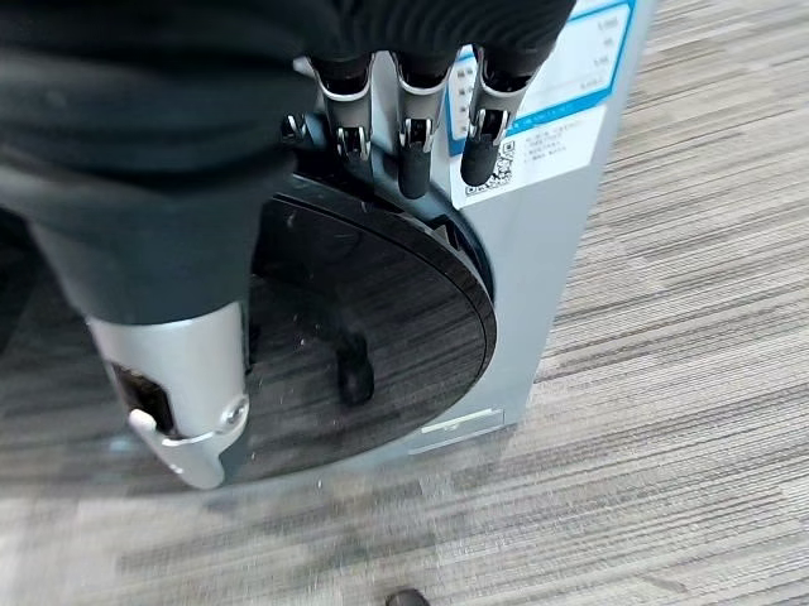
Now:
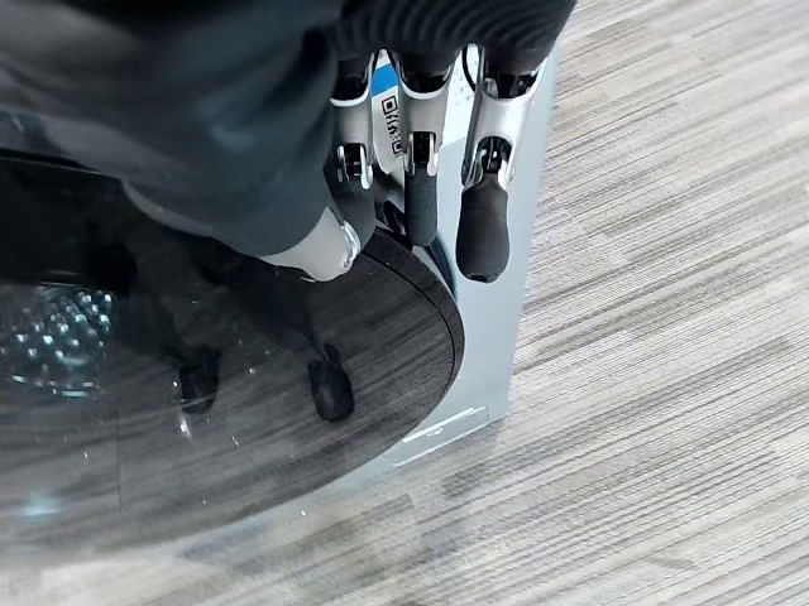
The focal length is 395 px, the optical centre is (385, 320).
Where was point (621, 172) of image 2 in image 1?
[672, 197]
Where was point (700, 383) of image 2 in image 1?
[718, 417]
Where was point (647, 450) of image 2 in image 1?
[655, 473]
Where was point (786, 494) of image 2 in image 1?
[787, 535]
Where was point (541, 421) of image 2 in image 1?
[555, 432]
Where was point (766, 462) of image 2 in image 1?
[772, 502]
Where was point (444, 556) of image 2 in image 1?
[446, 543]
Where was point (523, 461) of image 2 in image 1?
[532, 467]
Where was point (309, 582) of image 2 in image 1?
[318, 549]
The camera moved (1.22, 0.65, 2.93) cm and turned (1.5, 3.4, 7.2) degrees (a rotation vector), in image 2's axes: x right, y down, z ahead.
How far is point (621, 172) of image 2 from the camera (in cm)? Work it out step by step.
In image 1: (672, 197)
Lens distortion: small
Without the rotation = (672, 197) rotated by (-1.5, -3.4, -7.2) degrees = (620, 181)
Shift in y = 181 − 172 = 9 px, too small to triangulate
Depth ≈ 70.9 cm
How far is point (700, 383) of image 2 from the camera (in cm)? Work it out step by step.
In image 1: (718, 417)
Lens distortion: small
Without the rotation = (718, 417) rotated by (-1.5, -3.4, -7.2) degrees = (691, 384)
Shift in x = 691 − 700 = -9 px, too small to triangulate
Depth ≈ 51.0 cm
